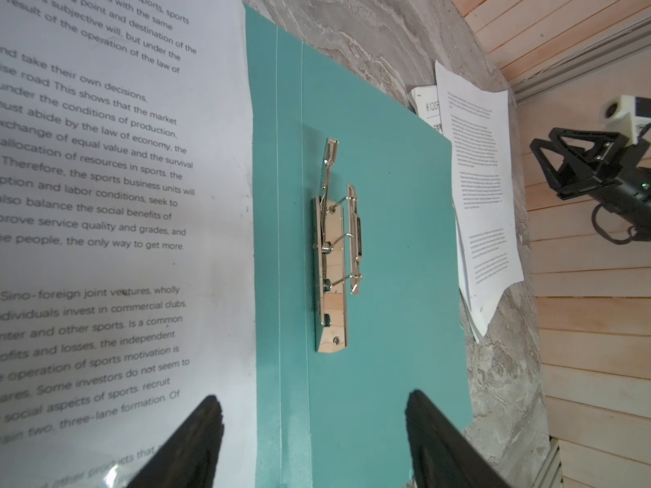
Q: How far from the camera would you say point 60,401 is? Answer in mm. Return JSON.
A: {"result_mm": 95}
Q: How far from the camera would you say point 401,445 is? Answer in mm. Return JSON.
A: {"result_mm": 225}
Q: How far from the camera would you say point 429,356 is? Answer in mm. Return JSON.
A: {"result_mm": 269}
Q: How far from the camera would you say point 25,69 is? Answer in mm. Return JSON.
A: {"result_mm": 99}
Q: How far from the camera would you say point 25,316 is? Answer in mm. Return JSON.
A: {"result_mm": 91}
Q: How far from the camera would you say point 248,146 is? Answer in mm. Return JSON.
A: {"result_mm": 159}
